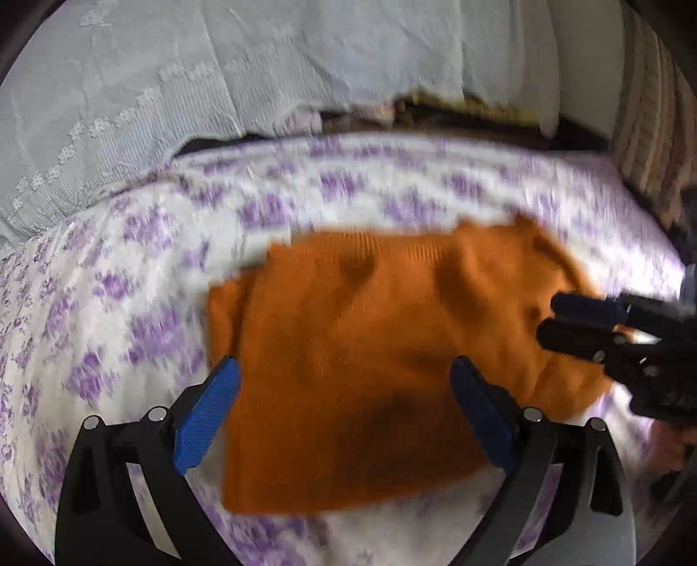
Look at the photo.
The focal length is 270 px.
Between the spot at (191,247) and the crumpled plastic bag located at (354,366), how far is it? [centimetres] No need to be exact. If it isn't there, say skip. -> skip
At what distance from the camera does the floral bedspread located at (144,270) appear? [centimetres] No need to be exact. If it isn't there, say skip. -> 22 cm
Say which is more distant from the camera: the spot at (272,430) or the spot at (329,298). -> The spot at (329,298)
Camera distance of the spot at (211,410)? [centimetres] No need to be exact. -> 8 cm
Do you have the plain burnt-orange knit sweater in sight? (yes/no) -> Yes
